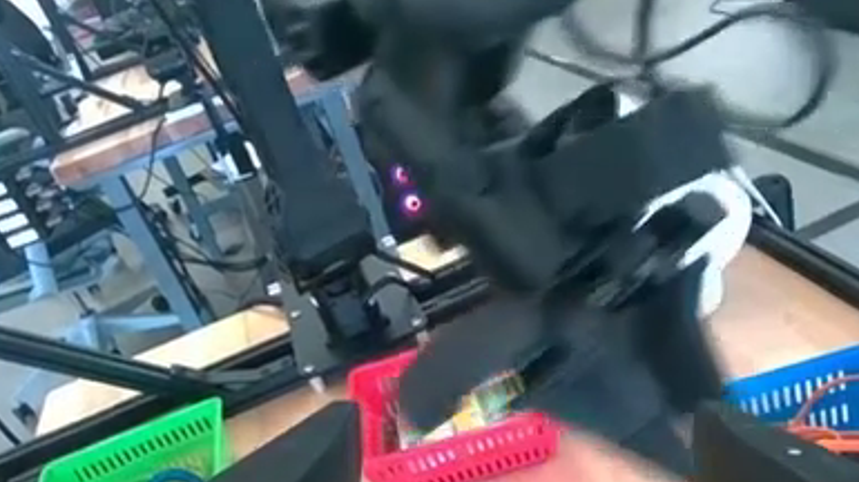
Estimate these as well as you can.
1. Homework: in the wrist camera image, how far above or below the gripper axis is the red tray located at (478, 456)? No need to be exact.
Down: 0.22m.
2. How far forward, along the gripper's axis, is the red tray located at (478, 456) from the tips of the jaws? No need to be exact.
About 0.34m.
